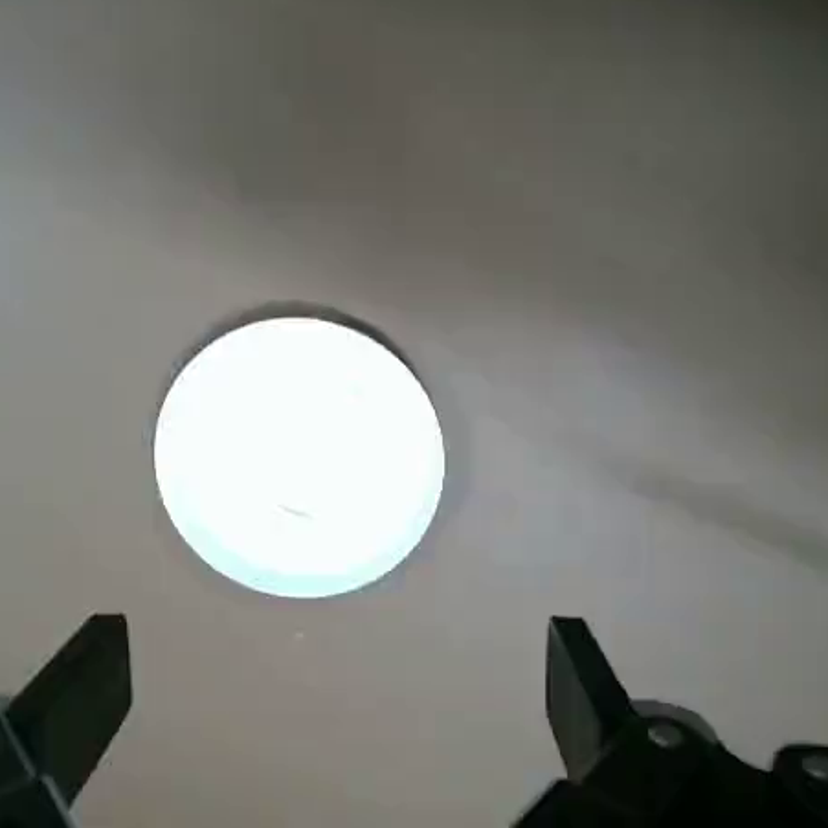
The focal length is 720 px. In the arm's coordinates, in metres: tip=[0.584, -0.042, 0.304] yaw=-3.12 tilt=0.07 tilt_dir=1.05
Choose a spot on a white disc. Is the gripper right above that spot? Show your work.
White disc: pixel (300, 452)
Going straight down, the gripper lands at: (391, 390)
Offset right in the image ~ -0.060 m
Offset up in the image ~ -0.042 m
Image right, in the arm's axes = (cos(yaw), sin(yaw)) = (cos(-3.12), sin(-3.12)) = (-1.000, -0.022)
Image up, in the arm's axes = (-sin(yaw), cos(yaw)) = (0.022, -1.000)
Move = offset right * image right + offset up * image up = -0.060 * (-1.000, -0.022) + (-0.042) * (0.022, -1.000) = (0.059, 0.043) m
Target = tip + move = (0.584, -0.042) + (0.059, 0.043) = (0.643, 0.001) m
Distance to move = sqrt(0.059**2 + 0.043**2) = 0.073 m
Lined up (within 0.02 m)? 0.073 >= 0.02, so no
